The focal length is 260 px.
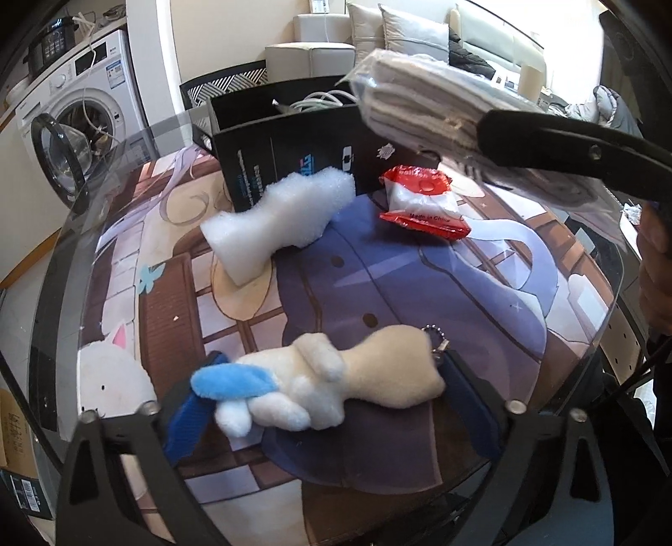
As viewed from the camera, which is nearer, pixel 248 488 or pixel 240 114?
pixel 248 488

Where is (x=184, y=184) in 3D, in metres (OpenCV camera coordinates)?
(-0.148, -0.094, 0.211)

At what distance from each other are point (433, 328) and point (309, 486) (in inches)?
3.92

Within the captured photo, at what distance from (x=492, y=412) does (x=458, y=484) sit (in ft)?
0.18

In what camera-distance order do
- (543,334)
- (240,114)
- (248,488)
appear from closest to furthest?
(248,488)
(543,334)
(240,114)

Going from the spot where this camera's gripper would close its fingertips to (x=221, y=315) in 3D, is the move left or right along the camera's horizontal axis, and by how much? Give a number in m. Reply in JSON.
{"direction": "left", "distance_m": 0.062}

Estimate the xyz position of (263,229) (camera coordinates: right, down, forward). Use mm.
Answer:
(-37, -26, 127)

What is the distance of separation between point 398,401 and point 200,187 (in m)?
0.23

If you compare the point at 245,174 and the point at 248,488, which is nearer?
the point at 248,488

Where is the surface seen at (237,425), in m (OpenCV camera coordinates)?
(-0.034, 0.051, 0.075)

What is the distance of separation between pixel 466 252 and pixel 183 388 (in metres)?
0.18

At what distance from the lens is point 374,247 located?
6.33 inches

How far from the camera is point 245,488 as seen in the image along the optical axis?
81mm

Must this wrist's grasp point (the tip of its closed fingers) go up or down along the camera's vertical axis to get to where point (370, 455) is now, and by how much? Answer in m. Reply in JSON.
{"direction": "down", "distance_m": 0.042}

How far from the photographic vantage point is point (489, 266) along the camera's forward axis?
15.3 cm

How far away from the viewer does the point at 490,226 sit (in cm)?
17.7

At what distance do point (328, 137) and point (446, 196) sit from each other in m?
0.09

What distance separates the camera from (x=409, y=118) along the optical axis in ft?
0.22

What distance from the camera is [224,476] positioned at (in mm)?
83

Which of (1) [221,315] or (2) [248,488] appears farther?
(1) [221,315]

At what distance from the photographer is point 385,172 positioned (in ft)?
0.59

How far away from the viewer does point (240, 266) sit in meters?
0.13

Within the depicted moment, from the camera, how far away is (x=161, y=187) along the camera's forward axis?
0.21m

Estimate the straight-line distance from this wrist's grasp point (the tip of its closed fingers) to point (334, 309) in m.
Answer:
0.02

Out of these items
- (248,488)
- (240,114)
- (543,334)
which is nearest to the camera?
(248,488)

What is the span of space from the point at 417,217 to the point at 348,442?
133mm

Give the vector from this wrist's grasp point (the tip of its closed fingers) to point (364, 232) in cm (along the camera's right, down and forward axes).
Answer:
(2.0, -6.6, 3.8)
